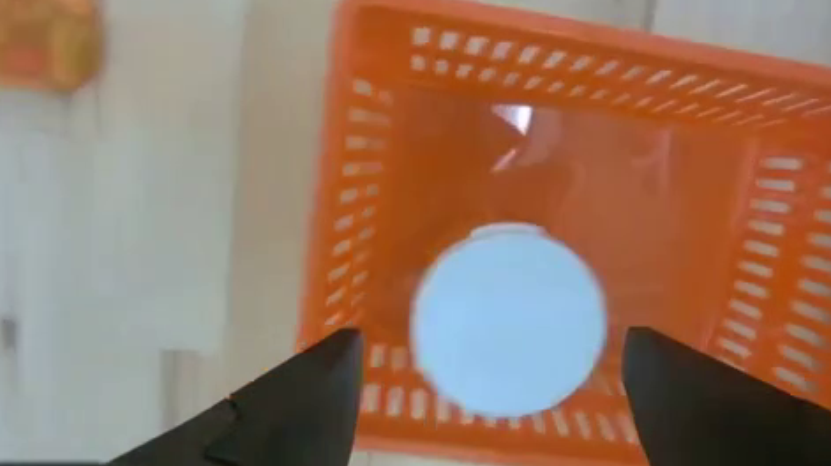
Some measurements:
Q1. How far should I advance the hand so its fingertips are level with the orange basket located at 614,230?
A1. about 91 mm

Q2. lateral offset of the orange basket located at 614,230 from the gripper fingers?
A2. 49 mm right

